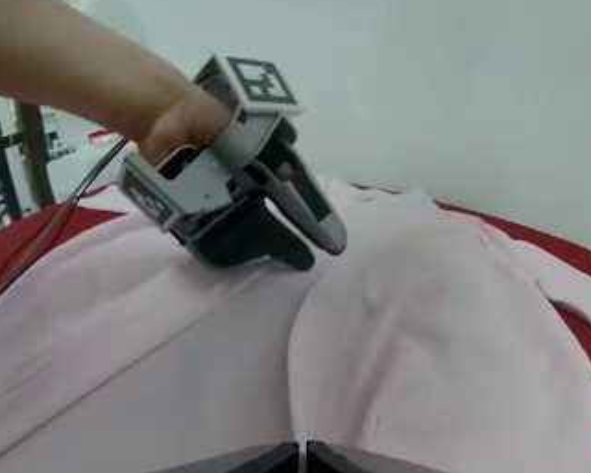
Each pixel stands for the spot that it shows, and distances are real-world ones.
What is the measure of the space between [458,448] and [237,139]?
24.2cm

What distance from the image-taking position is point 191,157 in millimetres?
199

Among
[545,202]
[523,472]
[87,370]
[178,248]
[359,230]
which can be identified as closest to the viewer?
[523,472]

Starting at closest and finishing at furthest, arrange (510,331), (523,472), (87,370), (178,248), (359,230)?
(523,472) → (87,370) → (510,331) → (178,248) → (359,230)

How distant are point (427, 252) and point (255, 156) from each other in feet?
0.747

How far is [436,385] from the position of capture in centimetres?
15.0

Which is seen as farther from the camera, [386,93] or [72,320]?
[386,93]

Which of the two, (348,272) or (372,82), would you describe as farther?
(372,82)

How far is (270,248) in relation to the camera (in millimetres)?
259

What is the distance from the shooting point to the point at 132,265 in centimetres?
28.2

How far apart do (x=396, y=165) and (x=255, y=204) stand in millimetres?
483

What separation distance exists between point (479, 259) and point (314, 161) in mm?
496

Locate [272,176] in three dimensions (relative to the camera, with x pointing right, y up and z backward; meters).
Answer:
(-0.018, 0.048, -0.228)

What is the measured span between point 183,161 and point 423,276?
0.241 m

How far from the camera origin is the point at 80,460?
0.323 ft

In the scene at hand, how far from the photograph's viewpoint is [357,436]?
4.75 inches

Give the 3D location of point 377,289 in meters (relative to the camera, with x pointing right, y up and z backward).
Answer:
(0.075, -0.046, -0.245)

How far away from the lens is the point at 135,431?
121mm

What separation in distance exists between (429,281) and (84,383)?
311mm

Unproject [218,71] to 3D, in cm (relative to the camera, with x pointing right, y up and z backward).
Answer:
(-5.9, 13.3, -21.3)

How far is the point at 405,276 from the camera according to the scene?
26.4 centimetres

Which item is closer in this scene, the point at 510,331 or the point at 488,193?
the point at 510,331

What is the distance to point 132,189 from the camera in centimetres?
19.1
